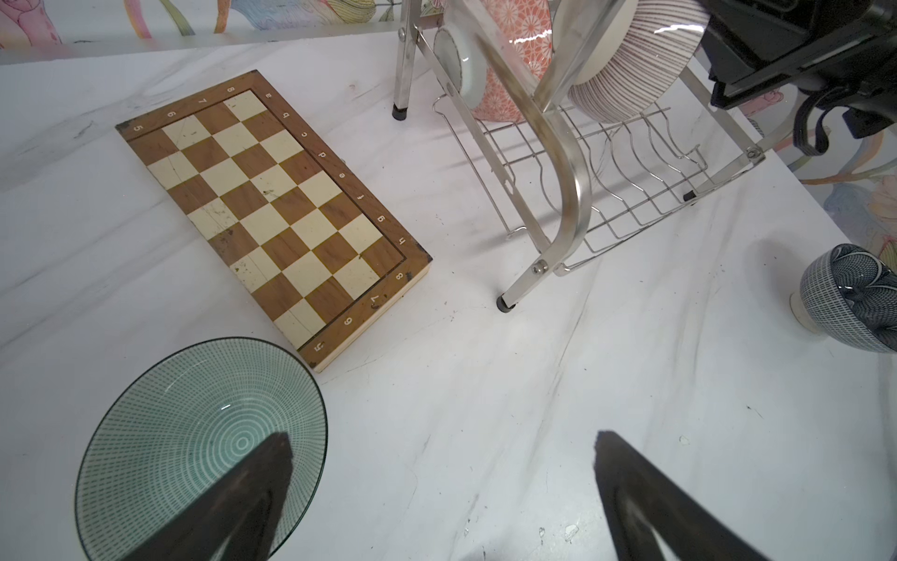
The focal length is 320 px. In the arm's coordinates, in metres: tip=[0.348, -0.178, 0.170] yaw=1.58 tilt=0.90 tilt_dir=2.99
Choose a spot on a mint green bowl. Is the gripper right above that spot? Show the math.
Mint green bowl: at (194, 413)
Where the gripper would land: (398, 436)
Gap right in the image ≈ -0.129 m
Gap up in the image ≈ 0.015 m
Image right, in the arm's axes = (cos(yaw), sin(yaw)) = (cos(1.58), sin(1.58)) = (-0.009, 1.000)
Image up, in the arm's axes = (-sin(yaw), cos(yaw)) = (-1.000, -0.009)
Move = gap right × image right + gap up × image up = -0.129 × (-0.009, 1.000) + 0.015 × (-1.000, -0.009) = (-0.014, -0.129) m
Target = tip + move = (0.348, -0.178) + (-0.014, -0.129) = (0.334, -0.307) m
Distance to move = √((-0.014)² + (-0.129)²) = 0.130 m
Lined up (within 0.02 m)? 0.130 ≥ 0.02, so no
